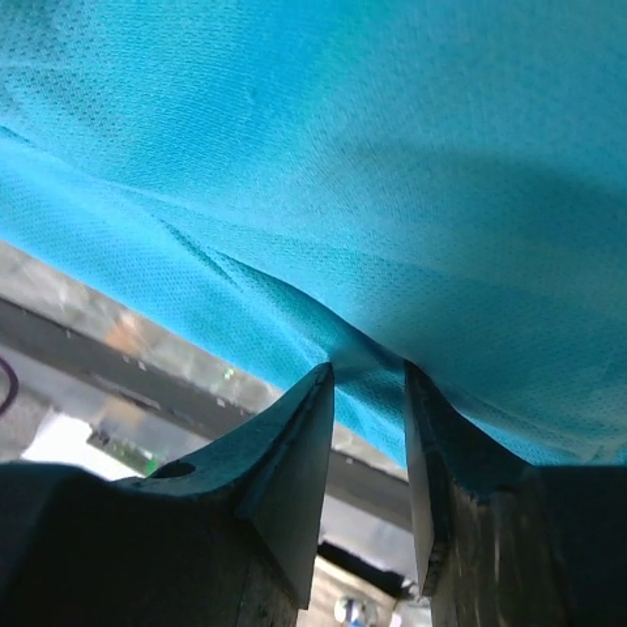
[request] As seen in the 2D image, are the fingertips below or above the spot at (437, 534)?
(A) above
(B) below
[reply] (A) above
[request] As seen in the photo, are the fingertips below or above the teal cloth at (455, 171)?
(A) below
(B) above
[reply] (A) below
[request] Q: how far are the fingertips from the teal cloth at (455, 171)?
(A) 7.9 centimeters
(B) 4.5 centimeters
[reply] (A) 7.9 centimeters
